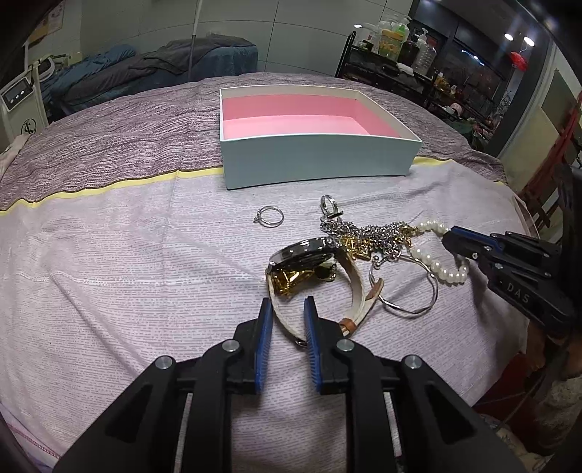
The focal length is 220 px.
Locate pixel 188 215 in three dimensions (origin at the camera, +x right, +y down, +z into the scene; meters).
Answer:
(-0.082, -0.025, 0.166)

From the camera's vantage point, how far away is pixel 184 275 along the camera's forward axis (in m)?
0.134

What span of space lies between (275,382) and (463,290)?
16.4 cm

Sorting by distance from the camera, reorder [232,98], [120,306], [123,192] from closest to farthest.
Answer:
[120,306], [123,192], [232,98]

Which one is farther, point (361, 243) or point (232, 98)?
point (232, 98)

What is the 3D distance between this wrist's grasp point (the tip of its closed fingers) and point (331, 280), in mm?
32

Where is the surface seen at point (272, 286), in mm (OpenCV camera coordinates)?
(-10, 23, 129)

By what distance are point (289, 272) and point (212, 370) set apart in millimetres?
74

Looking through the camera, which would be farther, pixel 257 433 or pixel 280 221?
pixel 280 221

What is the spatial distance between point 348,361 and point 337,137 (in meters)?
0.164

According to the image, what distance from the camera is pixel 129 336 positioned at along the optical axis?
0.341 feet

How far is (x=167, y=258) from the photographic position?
139 millimetres

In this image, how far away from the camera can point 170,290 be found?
0.416 ft

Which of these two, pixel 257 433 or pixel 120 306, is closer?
pixel 257 433

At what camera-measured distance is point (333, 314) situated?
13.1cm

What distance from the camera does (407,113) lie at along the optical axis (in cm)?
40.3

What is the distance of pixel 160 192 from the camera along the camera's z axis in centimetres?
17.7

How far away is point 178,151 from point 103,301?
0.600ft

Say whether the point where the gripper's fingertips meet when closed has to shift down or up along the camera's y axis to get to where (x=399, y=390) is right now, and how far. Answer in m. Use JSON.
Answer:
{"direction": "down", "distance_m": 0.016}

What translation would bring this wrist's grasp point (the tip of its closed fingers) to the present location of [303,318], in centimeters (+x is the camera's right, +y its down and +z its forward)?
(0.8, 0.8, -0.3)

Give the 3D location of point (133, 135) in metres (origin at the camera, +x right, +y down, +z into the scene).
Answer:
(-0.224, -0.158, 0.231)

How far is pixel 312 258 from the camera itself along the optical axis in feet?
0.384

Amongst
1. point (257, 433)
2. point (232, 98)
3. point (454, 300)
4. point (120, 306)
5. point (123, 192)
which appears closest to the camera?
point (257, 433)

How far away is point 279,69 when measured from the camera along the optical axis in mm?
1103

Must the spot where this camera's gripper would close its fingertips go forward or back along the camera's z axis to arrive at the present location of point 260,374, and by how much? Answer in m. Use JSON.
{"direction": "back", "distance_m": 0.063}

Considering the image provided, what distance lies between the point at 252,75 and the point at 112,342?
55.3cm

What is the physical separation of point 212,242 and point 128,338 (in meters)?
0.090
